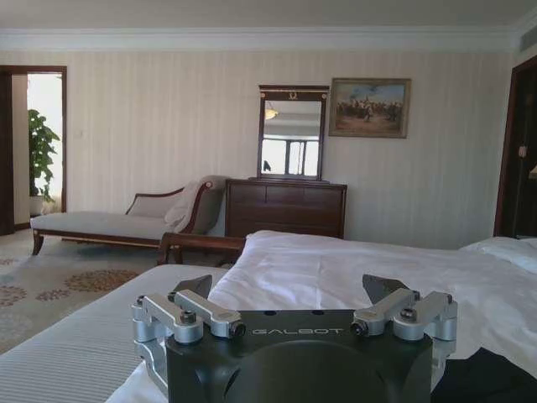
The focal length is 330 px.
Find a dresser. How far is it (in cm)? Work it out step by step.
Location: (286, 207)
Edges: (226, 207), (345, 208)
Size in the image = √((345 - 226)² + (208 - 207)²) = 119 px
Real size ≈ 113.7 cm
Distance from the camera = focal length · real size / size in the image = 330 · 113.7 / 119 = 315.3 cm
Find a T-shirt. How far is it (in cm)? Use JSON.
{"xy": [486, 378], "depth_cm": 39.4}
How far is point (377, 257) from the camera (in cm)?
124.7
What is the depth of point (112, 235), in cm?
316.6
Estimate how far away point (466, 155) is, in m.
3.353
